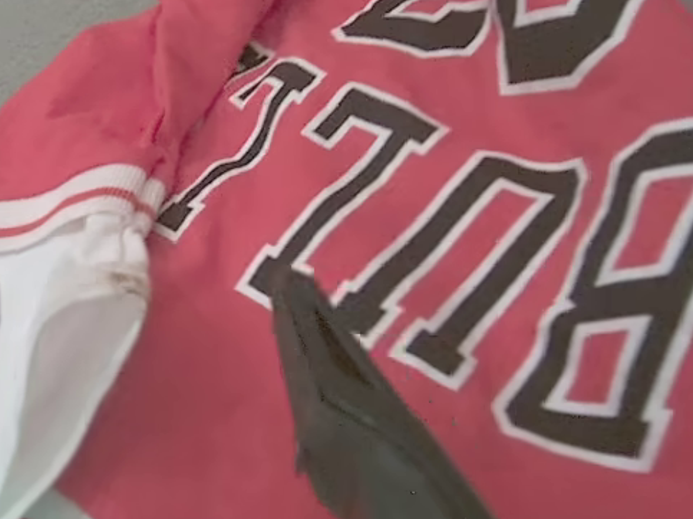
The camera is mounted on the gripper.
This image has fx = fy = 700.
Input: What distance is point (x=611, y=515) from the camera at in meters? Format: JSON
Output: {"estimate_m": 0.118}
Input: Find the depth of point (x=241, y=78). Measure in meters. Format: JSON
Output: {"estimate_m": 0.188}
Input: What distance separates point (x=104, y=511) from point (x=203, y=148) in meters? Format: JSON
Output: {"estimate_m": 0.094}
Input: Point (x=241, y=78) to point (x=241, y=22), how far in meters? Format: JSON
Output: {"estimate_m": 0.019}
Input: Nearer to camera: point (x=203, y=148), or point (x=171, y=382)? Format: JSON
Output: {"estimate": "point (x=171, y=382)"}
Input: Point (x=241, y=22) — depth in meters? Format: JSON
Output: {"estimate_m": 0.195}
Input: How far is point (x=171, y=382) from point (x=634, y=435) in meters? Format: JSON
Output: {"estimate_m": 0.073}
